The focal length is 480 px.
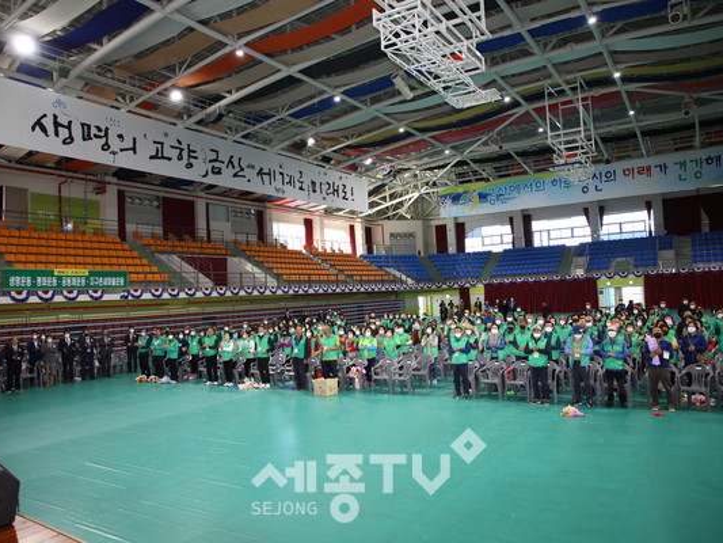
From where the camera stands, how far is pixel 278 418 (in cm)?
860

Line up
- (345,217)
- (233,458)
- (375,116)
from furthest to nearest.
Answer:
(345,217), (375,116), (233,458)

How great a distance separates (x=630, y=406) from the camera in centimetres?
848

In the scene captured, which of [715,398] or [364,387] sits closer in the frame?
[715,398]

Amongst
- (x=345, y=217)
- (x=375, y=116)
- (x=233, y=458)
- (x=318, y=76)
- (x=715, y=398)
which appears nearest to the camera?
(x=233, y=458)

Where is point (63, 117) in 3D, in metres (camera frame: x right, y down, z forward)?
(-7.97, -4.11, 12.69)

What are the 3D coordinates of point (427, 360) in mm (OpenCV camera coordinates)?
(1558, 2090, 11430)

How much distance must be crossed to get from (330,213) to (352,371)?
941 inches

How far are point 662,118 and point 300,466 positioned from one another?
22859mm

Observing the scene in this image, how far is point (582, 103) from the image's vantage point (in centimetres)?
2082

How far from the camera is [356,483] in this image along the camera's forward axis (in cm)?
536

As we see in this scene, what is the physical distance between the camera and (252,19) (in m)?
12.7

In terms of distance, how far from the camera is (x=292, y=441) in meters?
7.05

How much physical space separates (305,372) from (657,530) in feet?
28.3

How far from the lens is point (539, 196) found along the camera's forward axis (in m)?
24.8

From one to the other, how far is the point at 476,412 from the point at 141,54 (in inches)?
577

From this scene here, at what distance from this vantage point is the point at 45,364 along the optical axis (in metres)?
14.0

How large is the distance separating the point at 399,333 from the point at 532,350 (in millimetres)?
3713

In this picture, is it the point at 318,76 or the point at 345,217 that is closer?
the point at 318,76

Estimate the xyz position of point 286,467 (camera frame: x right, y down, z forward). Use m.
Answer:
(-0.93, 2.42, 5.96)

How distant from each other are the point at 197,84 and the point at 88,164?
6971 mm

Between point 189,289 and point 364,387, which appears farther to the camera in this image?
point 189,289

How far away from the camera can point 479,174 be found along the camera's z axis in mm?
32789
